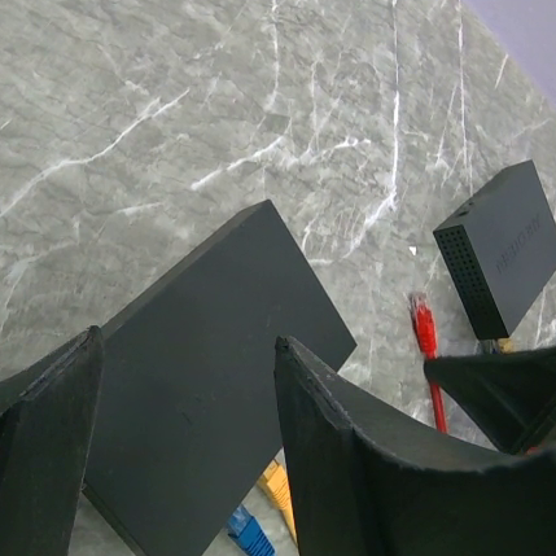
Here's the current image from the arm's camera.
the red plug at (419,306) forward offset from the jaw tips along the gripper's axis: 5.6 in.
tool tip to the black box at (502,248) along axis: 8.0 in.
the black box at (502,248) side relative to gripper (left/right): Right.
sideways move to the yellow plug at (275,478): 1.6 in to the right.
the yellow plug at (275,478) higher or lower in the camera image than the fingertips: Lower.
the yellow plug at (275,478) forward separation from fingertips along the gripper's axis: 0.2 in.
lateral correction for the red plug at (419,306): Right.
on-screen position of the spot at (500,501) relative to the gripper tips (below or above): Below.
